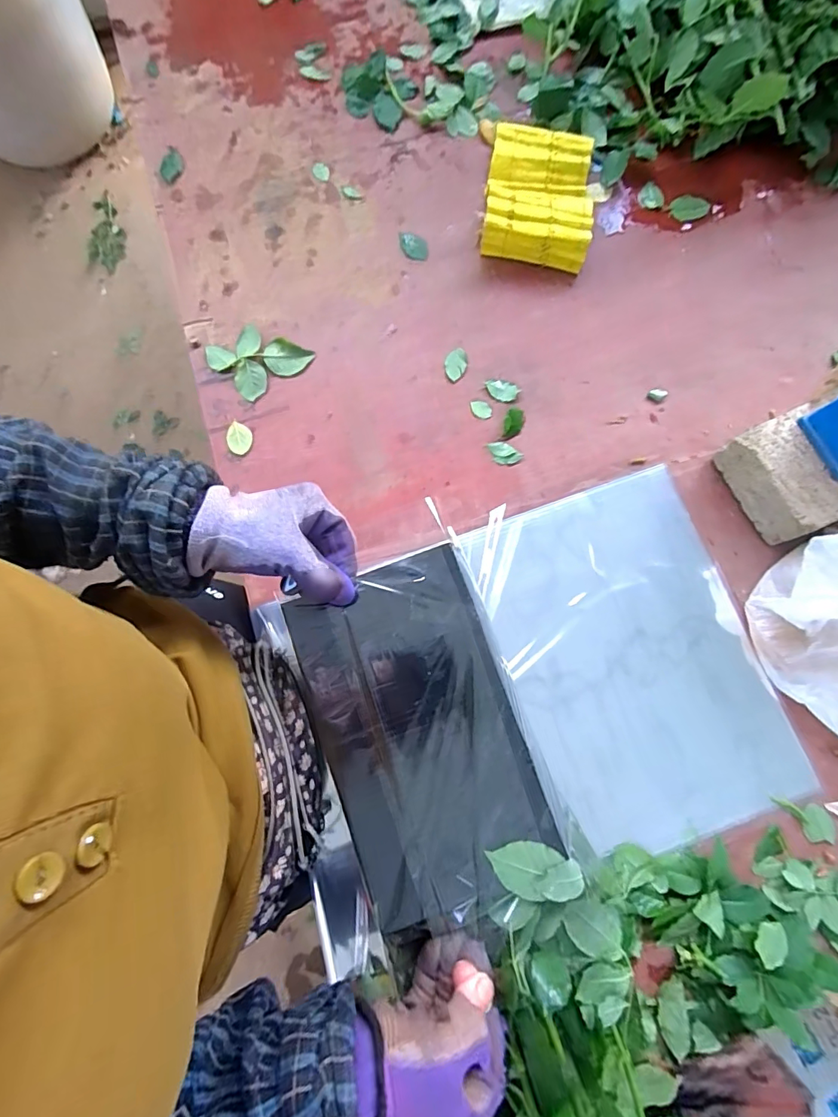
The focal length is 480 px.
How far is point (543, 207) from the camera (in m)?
0.506
